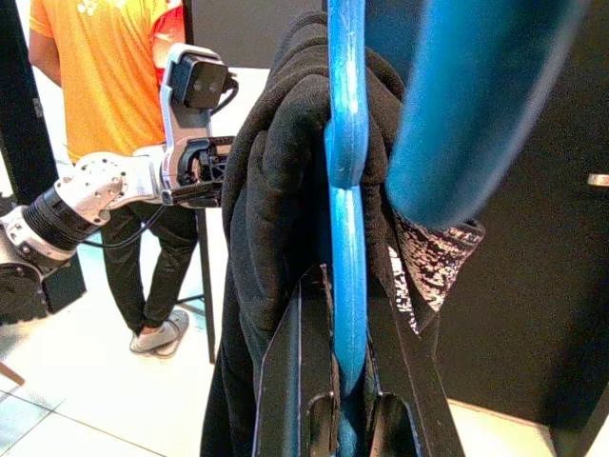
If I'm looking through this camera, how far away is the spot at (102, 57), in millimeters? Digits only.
1005

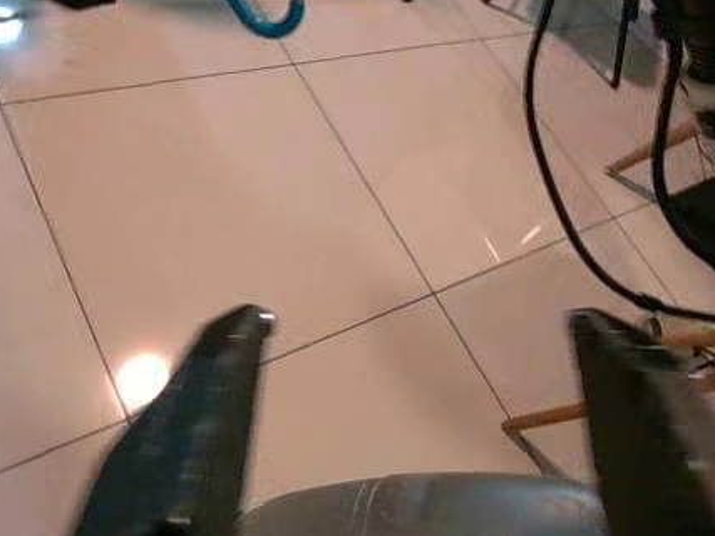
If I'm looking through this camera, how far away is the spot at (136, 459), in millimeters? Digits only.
75

